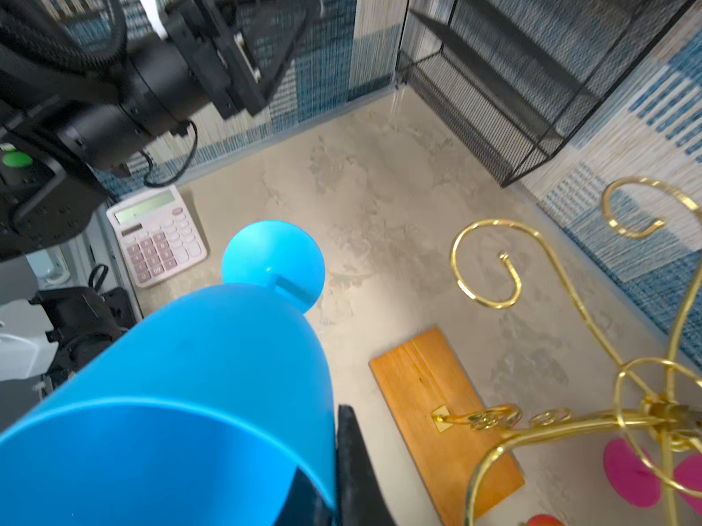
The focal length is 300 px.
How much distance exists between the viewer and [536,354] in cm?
49.4

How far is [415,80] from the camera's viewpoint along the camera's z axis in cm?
63.4

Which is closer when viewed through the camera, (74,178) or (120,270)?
(74,178)

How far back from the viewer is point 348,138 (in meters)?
0.64

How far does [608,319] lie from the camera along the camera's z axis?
531 mm

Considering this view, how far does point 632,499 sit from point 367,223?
524mm

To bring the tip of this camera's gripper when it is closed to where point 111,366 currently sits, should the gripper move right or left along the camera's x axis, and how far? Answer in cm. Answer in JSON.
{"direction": "left", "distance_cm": 4.5}

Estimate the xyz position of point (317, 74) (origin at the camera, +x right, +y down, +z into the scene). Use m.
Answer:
(-0.075, -0.387, 0.642)

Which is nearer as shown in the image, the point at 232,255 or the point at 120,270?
the point at 232,255

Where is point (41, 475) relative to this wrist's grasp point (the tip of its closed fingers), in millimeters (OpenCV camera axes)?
(-71, 1, -25)

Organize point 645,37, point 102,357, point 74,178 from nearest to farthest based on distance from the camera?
point 102,357 → point 74,178 → point 645,37

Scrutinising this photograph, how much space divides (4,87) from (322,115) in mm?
627

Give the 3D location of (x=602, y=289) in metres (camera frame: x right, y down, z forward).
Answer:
(0.444, 0.044, 0.554)

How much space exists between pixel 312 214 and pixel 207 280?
215 millimetres

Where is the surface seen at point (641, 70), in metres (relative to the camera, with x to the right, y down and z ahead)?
(0.400, -0.250, 0.432)

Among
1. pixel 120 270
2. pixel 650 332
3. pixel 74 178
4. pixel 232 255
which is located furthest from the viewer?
pixel 650 332

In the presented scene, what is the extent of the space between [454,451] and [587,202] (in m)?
0.47

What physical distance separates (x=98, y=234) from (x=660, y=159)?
904 mm

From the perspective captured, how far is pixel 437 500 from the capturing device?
0.38 m

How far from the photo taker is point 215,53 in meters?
0.19

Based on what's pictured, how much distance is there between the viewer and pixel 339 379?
44.9cm

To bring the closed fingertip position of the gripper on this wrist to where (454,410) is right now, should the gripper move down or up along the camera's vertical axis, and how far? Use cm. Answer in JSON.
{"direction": "down", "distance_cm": 14.4}

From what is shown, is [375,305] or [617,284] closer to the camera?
[375,305]

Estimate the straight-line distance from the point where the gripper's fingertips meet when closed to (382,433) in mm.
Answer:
379

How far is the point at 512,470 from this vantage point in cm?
40.7

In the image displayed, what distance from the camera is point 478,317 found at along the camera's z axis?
1.672ft

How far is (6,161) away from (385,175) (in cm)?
53.3
